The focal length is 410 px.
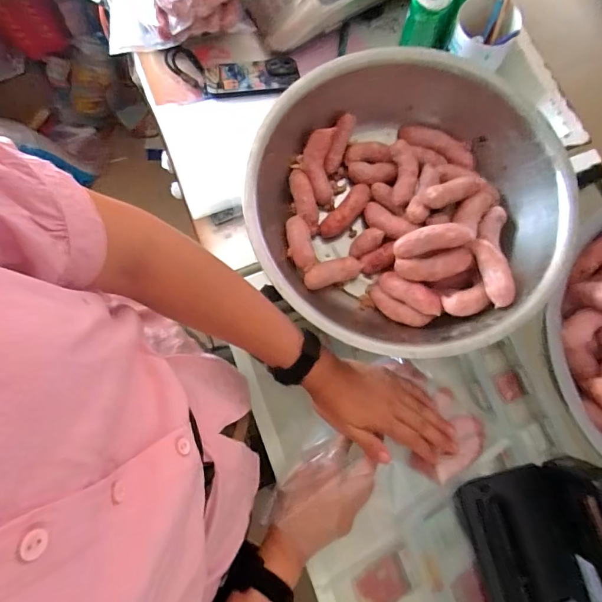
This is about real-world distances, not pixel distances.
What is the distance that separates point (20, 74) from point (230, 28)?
1005mm

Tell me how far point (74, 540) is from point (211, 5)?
72.9 cm

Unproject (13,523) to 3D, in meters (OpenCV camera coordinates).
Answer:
(-0.110, 0.085, 0.157)

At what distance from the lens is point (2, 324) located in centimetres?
16.6

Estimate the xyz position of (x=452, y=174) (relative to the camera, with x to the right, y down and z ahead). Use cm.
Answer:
(20.0, -16.7, 54.2)

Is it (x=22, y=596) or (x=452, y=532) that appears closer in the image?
(x=22, y=596)

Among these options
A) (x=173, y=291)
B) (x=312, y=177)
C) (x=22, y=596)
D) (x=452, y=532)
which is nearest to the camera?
(x=22, y=596)

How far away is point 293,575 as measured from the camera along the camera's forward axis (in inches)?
17.04

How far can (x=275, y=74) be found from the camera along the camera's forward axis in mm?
687

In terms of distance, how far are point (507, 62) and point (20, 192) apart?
0.655 m

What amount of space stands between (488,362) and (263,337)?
663 millimetres

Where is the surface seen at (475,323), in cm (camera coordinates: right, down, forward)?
(20.3, 2.6, 47.4)

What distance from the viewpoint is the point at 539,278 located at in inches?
18.35

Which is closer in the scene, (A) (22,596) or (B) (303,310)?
(A) (22,596)

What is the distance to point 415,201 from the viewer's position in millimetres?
520

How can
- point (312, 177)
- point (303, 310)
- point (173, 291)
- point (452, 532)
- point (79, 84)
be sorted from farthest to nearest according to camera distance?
point (79, 84)
point (452, 532)
point (312, 177)
point (303, 310)
point (173, 291)

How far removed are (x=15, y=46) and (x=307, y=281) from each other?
1.339m

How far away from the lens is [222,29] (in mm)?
670

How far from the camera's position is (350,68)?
513 millimetres

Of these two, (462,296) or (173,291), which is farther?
(462,296)

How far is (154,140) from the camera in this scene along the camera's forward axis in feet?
5.138

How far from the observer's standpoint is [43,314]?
0.189 meters

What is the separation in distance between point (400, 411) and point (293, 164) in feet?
1.123
